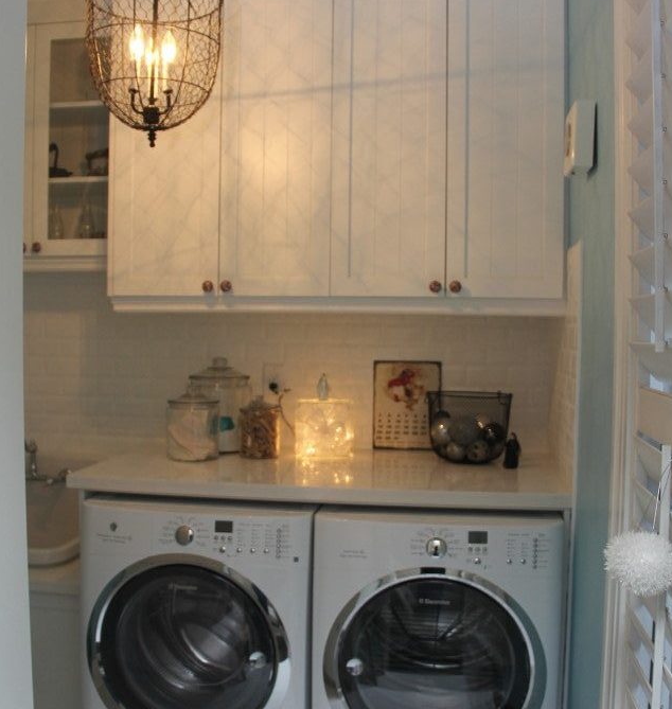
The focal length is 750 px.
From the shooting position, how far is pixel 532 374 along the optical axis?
8.37 ft

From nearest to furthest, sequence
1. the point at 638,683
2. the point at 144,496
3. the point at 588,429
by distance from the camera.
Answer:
the point at 638,683, the point at 588,429, the point at 144,496

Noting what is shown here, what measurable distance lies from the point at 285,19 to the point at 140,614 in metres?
1.79

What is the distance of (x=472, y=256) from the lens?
219 cm

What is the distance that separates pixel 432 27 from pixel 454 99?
0.23 metres

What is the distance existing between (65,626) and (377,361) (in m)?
1.29

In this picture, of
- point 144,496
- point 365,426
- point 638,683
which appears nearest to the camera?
point 638,683

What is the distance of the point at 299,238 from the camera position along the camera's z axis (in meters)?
2.26

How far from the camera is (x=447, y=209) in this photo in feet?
7.22

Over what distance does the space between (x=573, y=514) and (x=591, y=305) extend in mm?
559

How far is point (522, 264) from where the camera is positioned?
217cm

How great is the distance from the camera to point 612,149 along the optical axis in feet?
5.14

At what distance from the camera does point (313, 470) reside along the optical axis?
7.31 feet

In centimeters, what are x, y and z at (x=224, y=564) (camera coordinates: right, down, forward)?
(-30, 56, 198)

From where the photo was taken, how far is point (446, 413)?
238 centimetres

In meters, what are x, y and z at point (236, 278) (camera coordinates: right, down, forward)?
(-0.30, -0.23, 2.29)

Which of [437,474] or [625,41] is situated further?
[437,474]

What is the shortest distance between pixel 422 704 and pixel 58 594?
1.09m

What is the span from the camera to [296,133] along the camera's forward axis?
89.2 inches

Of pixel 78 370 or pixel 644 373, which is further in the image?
pixel 78 370

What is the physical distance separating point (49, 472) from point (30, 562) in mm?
609

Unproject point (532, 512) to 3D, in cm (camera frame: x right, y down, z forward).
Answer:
(53, 42, 201)
